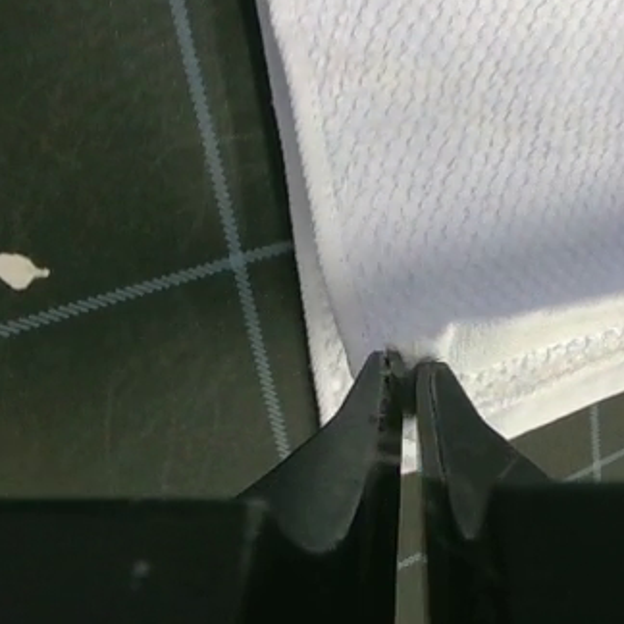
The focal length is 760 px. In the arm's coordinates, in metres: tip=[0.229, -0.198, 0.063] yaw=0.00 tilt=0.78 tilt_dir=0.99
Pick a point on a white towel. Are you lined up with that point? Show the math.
White towel: pixel (567, 41)
Where the gripper would land, going straight down: (313, 310)
Gap right in the image ≈ 0.070 m
Gap up in the image ≈ 0.068 m
Image right, in the arm's axes = (cos(yaw), sin(yaw)) = (cos(0.00), sin(0.00)) = (1.000, 0.000)
Image up, in the arm's axes = (-sin(yaw), cos(yaw)) = (0.000, 1.000)
Move = gap right × image right + gap up × image up = 0.070 × (1.000, 0.000) + 0.068 × (0.000, 1.000) = (0.070, 0.068) m
Goal = tip + move = (0.229, -0.198) + (0.070, 0.068) = (0.299, -0.130) m
Length of the move = √(0.070² + 0.068²) = 0.098 m
Lined up (within 0.02 m)? 0.098 ≥ 0.02, so no
